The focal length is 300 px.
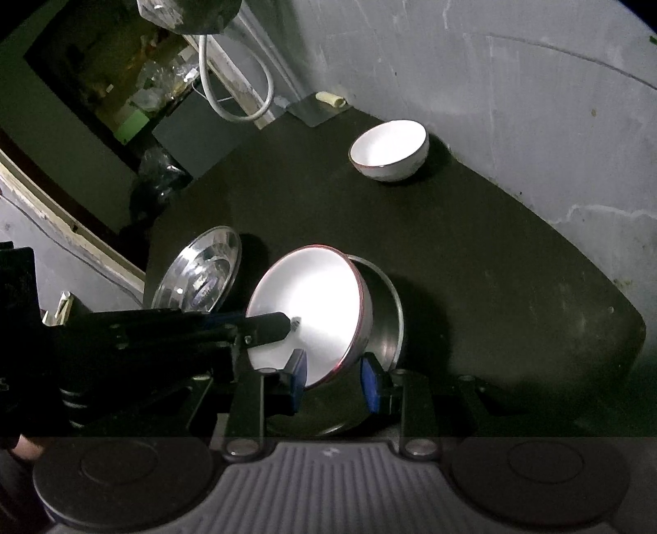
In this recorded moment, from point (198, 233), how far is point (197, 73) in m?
1.089

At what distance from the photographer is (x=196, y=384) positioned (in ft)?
0.268

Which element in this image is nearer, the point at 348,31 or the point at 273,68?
the point at 348,31

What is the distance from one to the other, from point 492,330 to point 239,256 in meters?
0.251

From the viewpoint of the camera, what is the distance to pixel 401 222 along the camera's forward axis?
0.276 m

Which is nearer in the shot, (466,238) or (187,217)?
(466,238)

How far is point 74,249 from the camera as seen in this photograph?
0.780 meters

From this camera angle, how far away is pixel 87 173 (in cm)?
141.0

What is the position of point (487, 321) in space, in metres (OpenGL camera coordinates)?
(0.106, -0.028, -0.190)

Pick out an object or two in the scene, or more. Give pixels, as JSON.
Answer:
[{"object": "steel pan", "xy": [386, 312]}]

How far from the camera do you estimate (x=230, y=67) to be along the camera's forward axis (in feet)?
2.229

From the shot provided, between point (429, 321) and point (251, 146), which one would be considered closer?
point (429, 321)

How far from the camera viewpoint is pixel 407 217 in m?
0.275

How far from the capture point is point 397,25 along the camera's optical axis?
0.197 meters

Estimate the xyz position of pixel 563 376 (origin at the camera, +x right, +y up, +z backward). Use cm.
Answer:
(14.5, -6.1, -14.4)

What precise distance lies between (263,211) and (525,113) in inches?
13.21

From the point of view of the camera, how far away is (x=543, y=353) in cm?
15.9

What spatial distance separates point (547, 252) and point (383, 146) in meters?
0.209
